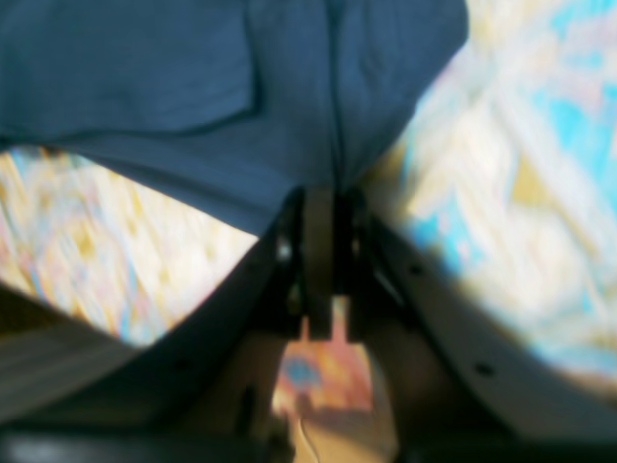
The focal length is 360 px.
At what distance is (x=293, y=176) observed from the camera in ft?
0.449

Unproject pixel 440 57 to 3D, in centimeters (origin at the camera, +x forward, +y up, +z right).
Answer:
(11.2, 5.5, 4.2)

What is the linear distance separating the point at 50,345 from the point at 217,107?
1.005ft

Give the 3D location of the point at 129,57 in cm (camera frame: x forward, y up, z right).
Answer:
(16.8, 7.8, -8.0)

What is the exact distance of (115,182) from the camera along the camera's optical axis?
0.184 meters

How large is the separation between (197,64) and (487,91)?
0.370 ft

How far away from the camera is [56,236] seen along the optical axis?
8.45 inches

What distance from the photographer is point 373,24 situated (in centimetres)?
11.5

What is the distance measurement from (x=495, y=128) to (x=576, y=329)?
0.066 m

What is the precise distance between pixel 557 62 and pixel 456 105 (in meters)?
0.029

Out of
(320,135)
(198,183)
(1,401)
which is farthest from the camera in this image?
(1,401)

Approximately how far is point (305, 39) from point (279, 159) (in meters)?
0.043

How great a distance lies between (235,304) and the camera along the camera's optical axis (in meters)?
0.072

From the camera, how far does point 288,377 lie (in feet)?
0.498

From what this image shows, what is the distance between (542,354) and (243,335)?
9.7 cm

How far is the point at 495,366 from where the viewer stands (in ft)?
0.179

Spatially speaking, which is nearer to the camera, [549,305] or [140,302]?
[549,305]

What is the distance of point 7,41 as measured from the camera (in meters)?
0.200

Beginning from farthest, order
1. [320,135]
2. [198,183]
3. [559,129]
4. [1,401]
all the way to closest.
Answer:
[1,401]
[198,183]
[320,135]
[559,129]

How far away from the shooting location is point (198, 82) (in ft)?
0.503

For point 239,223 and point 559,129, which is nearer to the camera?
point 559,129

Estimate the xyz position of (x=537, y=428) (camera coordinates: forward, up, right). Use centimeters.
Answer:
(4.4, -2.5, 2.9)
